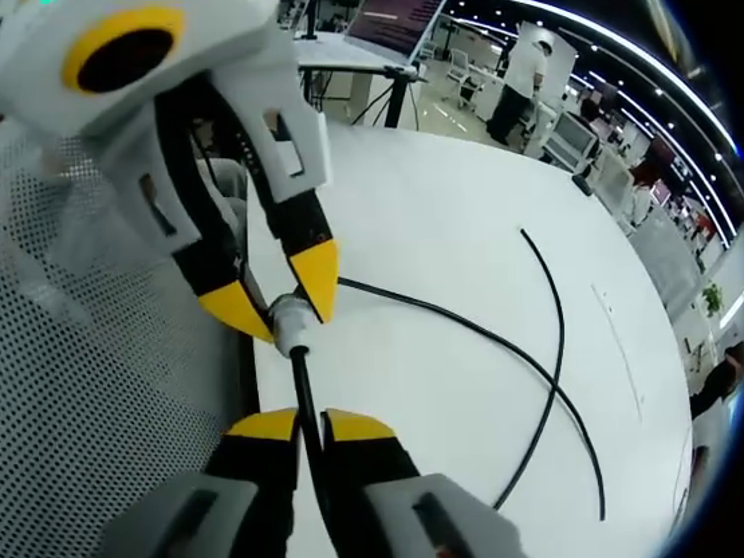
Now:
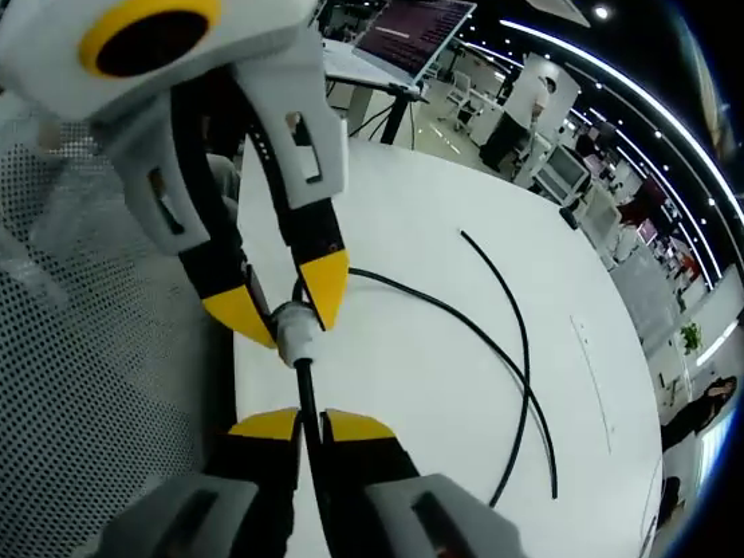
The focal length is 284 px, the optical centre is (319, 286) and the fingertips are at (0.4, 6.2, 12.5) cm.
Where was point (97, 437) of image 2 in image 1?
[127, 444]
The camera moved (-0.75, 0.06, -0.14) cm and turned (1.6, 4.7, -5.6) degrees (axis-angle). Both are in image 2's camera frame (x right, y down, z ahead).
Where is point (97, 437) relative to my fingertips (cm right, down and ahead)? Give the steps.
Match in image 1: (127, 444)
Lens distortion: too large to triangulate
Estimated depth ≈ 13.7 cm
Right of the camera ≈ -16.3 cm
Down from the camera ≈ 11.1 cm
From the fingertips = (right, down, depth) − fingertips = (-16.3, 11.1, 13.7) − (0.4, 6.2, 12.5) = (-16.7, 4.9, 1.2) cm
Between the fingers? no
